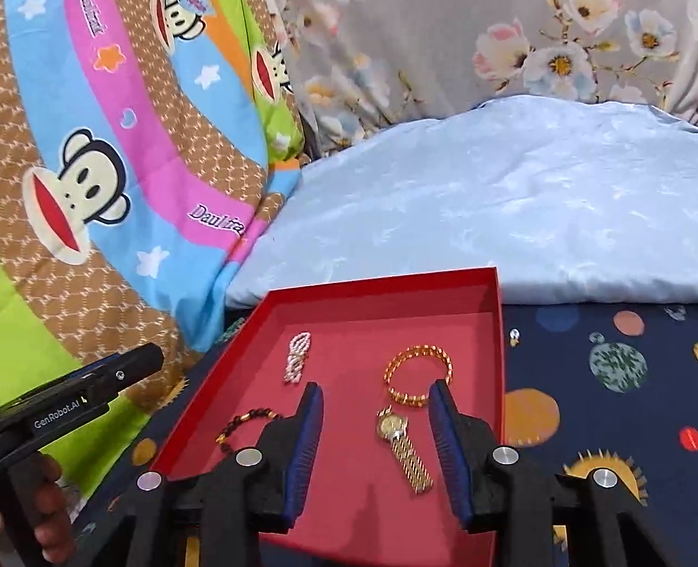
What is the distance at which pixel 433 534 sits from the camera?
156 millimetres

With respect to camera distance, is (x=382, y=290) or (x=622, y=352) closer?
(x=622, y=352)

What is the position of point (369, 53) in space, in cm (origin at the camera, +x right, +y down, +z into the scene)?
(4.8, -69.5, 86.1)

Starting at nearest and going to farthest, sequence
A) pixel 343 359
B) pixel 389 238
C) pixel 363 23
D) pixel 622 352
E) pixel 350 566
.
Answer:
pixel 350 566
pixel 622 352
pixel 343 359
pixel 389 238
pixel 363 23

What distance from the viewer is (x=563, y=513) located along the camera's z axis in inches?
2.09

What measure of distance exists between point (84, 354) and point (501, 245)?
504mm

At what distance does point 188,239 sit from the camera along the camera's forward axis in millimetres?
516

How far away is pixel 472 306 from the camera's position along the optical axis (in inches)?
11.80

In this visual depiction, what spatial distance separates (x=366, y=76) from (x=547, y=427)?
104.7 cm

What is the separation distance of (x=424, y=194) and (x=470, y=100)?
0.61 metres

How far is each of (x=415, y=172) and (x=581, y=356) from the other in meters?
0.48

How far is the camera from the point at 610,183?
1.248 feet

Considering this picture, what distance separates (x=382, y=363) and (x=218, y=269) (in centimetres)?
29.5

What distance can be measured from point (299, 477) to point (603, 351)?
0.838 ft

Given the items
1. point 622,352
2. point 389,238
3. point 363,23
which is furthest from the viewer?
point 363,23

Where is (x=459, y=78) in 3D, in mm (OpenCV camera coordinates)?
(309, -612, 836)

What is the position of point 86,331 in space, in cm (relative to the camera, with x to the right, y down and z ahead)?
(-33.9, 5.3, 34.0)

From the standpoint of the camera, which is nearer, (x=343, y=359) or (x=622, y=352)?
(x=622, y=352)

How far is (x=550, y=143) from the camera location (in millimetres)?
580

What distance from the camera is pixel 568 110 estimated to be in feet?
2.28

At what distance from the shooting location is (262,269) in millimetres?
456

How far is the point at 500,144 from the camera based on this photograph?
0.65 meters

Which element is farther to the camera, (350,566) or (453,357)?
(453,357)
